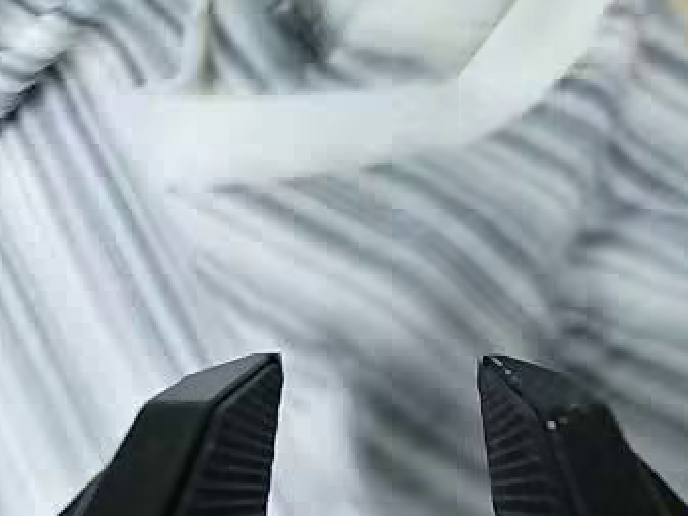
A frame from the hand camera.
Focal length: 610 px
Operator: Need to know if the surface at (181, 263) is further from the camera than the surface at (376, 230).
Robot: Yep.
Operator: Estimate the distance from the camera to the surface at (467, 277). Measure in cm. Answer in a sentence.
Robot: I'd estimate 12.0 cm.
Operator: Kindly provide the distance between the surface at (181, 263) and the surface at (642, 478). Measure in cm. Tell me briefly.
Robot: Best guess: 11.5 cm.
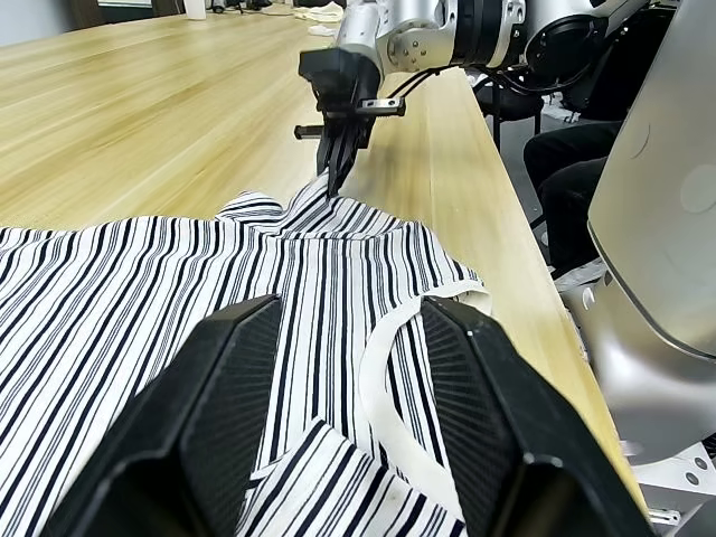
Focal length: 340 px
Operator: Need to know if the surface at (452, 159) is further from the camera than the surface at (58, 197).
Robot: Yep.
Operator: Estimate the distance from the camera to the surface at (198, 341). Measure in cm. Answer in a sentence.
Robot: I'd estimate 6.8 cm.
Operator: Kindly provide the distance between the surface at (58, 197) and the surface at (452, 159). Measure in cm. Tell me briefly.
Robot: Best guess: 44.9 cm.
